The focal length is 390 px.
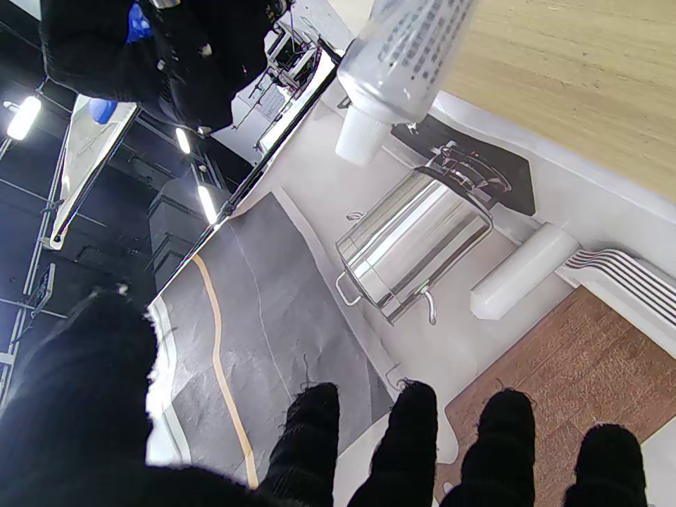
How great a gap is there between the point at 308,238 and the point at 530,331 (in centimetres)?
55.6

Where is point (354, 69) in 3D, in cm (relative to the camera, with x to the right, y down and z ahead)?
(0.6, -5.9, 12.6)

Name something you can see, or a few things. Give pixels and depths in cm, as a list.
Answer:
- toothpaste tube (398, 67): 11.9 cm

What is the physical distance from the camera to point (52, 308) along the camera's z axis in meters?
3.83

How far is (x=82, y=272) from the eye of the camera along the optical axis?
13.993 ft

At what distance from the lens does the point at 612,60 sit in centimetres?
31.9

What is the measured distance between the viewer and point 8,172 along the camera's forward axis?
433.4 centimetres

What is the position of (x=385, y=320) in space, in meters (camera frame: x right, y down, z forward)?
(0.082, 0.113, 0.643)

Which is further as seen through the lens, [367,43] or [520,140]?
[520,140]

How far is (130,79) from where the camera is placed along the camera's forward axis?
20.1 centimetres

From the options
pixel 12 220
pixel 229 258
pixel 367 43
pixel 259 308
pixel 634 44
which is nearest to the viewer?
pixel 367 43

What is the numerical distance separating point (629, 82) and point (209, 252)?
1.13m

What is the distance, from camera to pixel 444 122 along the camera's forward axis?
30.60 inches

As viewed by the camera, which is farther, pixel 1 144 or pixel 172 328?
pixel 1 144

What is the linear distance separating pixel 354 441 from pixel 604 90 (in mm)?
552

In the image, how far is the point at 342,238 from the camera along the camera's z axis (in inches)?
32.35

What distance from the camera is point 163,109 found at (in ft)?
0.70

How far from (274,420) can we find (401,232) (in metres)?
0.42
